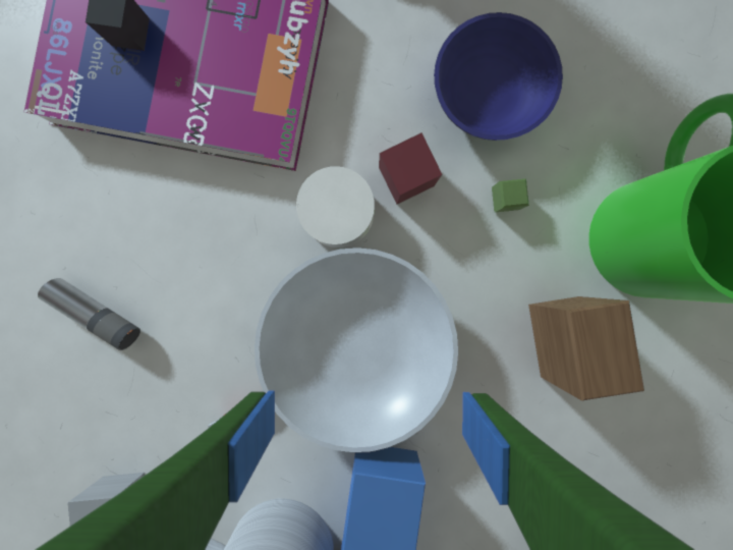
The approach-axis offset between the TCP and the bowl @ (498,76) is 0.133 m.
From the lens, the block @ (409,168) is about 0.226 m away.
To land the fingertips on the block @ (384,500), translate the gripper 0.009 m to the right, 0.088 m down and 0.081 m forward.
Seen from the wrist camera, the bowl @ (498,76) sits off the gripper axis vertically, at 0.181 m up.
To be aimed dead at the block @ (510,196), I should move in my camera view up.
